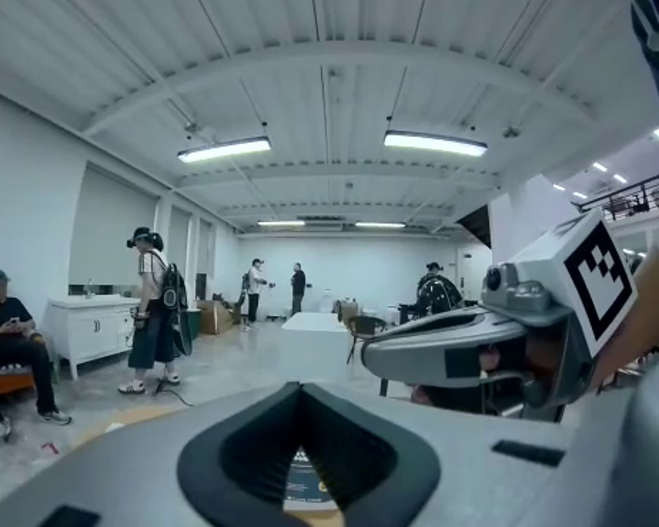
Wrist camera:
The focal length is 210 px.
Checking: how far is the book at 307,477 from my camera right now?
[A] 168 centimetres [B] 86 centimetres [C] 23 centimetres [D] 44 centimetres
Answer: D
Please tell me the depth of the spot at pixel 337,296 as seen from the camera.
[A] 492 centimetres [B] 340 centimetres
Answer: A
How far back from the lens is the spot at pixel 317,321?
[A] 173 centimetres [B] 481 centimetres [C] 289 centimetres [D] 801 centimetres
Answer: C
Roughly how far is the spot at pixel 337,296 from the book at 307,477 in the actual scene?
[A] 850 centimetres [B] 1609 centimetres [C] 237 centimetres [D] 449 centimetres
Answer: D
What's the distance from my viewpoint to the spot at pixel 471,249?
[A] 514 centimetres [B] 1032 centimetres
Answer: A
